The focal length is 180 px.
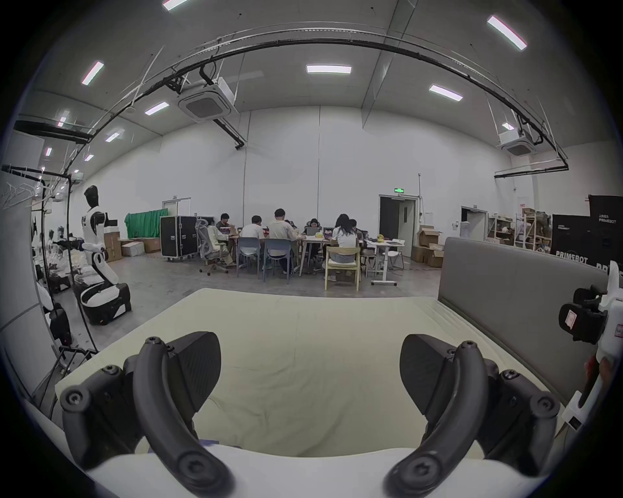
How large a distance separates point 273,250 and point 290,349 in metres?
2.559

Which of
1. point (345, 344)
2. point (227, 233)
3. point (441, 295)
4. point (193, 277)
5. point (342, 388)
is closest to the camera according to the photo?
point (342, 388)

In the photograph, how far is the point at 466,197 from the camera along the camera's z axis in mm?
5668

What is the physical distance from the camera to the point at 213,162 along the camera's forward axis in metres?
5.912

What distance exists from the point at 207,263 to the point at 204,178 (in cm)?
396.7

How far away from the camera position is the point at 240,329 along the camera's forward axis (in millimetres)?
887

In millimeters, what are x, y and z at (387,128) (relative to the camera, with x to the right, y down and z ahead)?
(2793, -4465, 5463)

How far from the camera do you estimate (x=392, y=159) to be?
564.0 centimetres

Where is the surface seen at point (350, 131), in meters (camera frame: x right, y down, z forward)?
(1.381, -4.203, 5.567)

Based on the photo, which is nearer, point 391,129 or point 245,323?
point 245,323

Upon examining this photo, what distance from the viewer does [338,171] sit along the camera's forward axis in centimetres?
579.7

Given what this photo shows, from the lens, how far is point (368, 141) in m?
5.589

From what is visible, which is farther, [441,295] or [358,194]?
[358,194]

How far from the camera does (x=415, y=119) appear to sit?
17.410 feet

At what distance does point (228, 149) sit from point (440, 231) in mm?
8557

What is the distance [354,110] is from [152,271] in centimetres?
814.3

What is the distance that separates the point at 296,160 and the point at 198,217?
3778 millimetres

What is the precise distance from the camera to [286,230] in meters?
3.193

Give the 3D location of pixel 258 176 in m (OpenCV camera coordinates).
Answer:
(-1.853, -2.557, 5.931)

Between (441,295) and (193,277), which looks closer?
(441,295)

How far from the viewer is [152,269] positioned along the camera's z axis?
351.9 centimetres

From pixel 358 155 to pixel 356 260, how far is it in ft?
14.555

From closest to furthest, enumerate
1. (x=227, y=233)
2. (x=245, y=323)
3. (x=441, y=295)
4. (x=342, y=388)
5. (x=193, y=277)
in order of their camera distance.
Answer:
(x=342, y=388) → (x=245, y=323) → (x=441, y=295) → (x=193, y=277) → (x=227, y=233)
